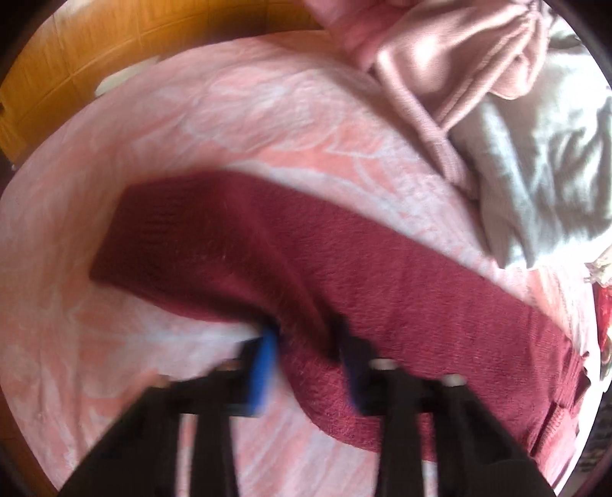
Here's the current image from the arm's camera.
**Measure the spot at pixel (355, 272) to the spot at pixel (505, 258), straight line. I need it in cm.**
about 16.2 centimeters

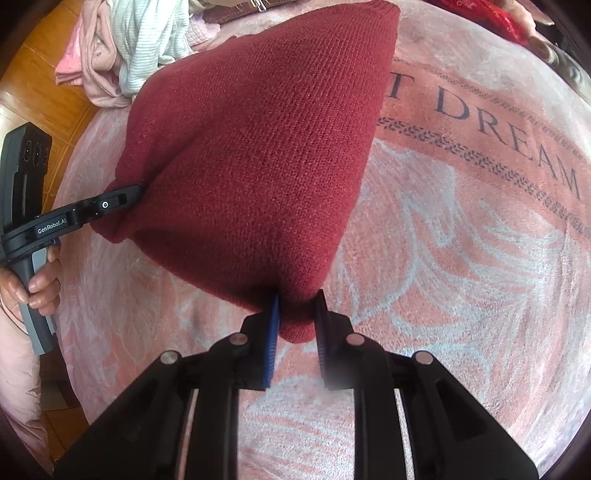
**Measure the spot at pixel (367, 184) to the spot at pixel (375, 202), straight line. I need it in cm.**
about 1.3 centimeters

